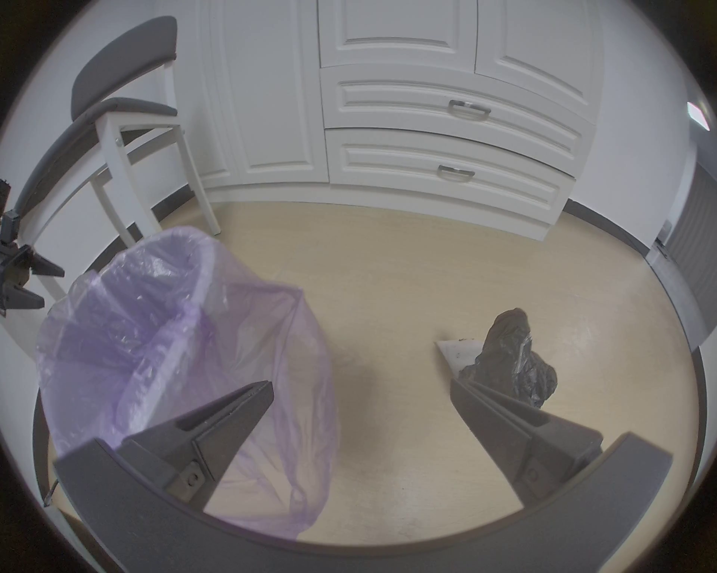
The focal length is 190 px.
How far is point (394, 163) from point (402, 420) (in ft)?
2.051

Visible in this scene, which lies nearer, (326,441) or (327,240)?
(326,441)

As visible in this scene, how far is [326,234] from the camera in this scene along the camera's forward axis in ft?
1.797

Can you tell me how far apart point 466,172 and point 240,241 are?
2.339ft

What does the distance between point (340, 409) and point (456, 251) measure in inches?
18.34

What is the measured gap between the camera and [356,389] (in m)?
0.272

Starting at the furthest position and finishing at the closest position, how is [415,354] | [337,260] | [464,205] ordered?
[464,205], [337,260], [415,354]

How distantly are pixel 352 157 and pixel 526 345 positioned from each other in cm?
62.4

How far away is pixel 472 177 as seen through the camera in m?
0.476

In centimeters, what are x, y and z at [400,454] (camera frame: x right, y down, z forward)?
(5.7, 22.6, 20.8)

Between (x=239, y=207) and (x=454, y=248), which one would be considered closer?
(x=454, y=248)

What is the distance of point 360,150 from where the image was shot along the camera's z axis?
0.508m

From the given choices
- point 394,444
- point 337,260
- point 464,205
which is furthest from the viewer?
point 464,205

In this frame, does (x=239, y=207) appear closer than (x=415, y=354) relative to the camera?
No

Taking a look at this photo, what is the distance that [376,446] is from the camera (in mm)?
216

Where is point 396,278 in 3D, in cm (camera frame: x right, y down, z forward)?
(8.4, -1.9, 42.5)

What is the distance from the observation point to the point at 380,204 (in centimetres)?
64.1

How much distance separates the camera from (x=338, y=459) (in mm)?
205

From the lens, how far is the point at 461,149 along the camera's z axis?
428 mm

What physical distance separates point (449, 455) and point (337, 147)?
2.480 ft

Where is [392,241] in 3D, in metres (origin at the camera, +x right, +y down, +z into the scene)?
(0.093, -0.122, 0.517)

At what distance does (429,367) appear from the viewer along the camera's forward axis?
0.291 m

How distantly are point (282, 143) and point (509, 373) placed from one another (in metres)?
0.786
